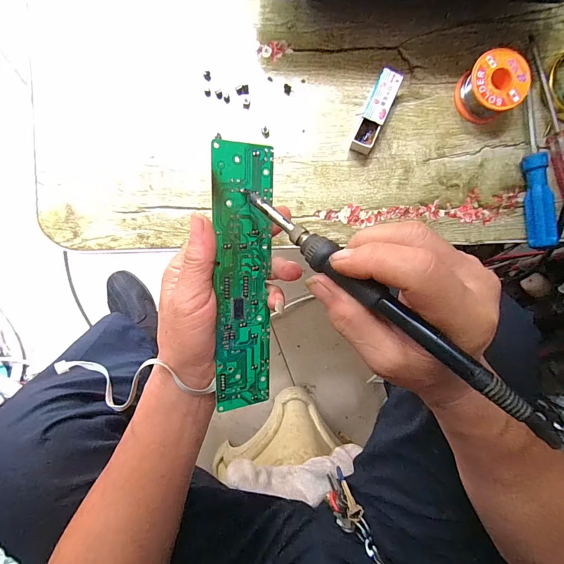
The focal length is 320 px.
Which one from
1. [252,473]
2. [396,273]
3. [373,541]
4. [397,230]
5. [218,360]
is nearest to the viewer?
[396,273]

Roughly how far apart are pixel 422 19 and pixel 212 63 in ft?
0.681

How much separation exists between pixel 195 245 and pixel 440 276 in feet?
0.501

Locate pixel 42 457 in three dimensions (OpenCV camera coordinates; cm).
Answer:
(-21.3, 15.7, 28.1)

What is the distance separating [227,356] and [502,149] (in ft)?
1.098

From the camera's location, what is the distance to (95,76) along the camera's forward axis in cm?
29.5

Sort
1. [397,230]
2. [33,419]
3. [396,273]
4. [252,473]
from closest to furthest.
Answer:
1. [396,273]
2. [397,230]
3. [33,419]
4. [252,473]

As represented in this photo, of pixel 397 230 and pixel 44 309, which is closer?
pixel 397 230

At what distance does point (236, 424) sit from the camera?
79.7 cm

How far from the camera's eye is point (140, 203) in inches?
11.99

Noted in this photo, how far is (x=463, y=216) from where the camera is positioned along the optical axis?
31.9cm

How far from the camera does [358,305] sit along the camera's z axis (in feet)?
0.606

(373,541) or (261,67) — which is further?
(373,541)

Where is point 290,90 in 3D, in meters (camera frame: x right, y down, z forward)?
(0.008, -0.186, 0.306)

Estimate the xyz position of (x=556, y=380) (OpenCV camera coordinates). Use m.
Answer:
(0.624, 0.225, 0.717)

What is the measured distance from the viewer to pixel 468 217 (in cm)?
31.8

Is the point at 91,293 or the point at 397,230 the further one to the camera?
the point at 91,293

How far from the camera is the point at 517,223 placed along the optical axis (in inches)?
12.60

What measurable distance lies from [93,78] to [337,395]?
78.8 cm

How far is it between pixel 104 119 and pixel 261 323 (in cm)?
24.6

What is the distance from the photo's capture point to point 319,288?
0.192 metres

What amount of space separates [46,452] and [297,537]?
0.315 metres

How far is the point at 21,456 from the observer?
0.273 meters
